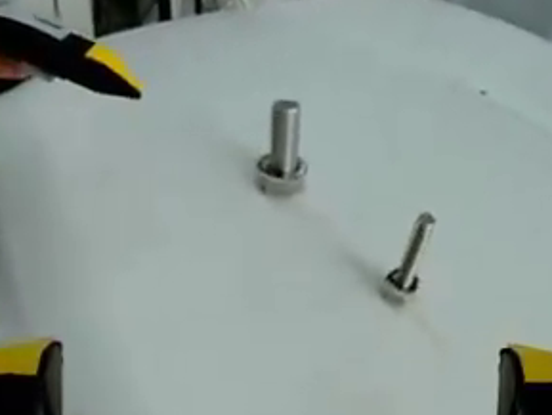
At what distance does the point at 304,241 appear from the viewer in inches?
10.13

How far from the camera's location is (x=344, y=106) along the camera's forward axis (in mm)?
404

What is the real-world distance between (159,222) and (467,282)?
203 millimetres

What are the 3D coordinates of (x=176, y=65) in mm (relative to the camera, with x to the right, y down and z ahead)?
(-123, -174, 471)

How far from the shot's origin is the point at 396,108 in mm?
410

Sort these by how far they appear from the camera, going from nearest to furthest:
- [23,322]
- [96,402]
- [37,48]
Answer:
[96,402], [23,322], [37,48]

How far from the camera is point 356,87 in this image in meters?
0.444

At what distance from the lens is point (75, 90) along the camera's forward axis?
414 millimetres

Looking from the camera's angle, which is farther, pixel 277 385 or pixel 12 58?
pixel 12 58

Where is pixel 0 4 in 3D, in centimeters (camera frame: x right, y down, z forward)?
(-19.7, -14.1, 21.4)

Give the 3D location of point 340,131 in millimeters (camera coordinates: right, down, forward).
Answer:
(60, -70, 364)

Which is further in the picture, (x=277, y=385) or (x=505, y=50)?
(x=505, y=50)

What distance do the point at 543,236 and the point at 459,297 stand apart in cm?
10.9

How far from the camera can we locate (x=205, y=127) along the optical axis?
358 millimetres

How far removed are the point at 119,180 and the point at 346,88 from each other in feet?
0.884

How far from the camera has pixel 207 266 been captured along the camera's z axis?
0.238 metres

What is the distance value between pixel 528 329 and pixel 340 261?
0.128m

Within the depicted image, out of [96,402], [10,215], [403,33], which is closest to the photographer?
[96,402]

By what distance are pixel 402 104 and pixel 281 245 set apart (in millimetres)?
250

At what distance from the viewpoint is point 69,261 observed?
231mm

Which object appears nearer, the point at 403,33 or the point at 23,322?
the point at 23,322

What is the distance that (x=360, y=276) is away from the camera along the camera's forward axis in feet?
0.779

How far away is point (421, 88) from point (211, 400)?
416mm
